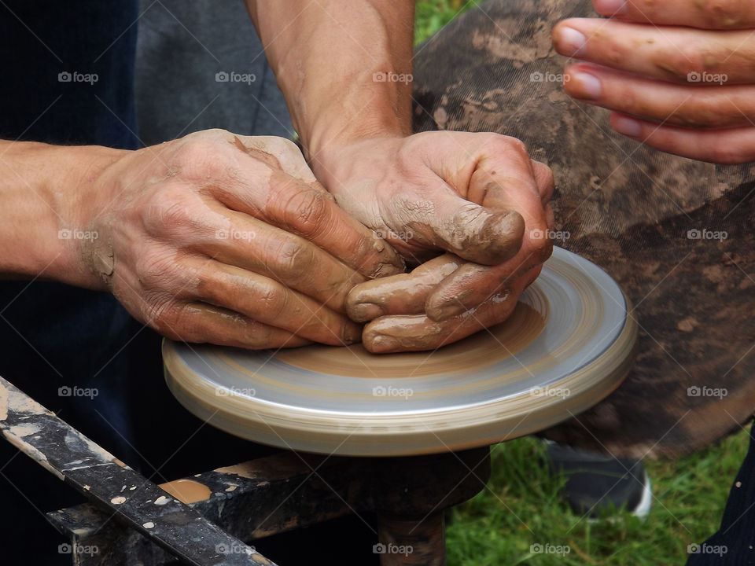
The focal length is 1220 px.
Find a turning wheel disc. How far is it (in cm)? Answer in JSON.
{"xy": [422, 385], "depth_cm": 68.9}
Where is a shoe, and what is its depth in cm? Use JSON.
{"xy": [601, 481], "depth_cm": 125.2}
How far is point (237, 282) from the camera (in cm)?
70.3
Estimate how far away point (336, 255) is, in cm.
72.4
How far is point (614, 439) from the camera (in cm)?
104.2
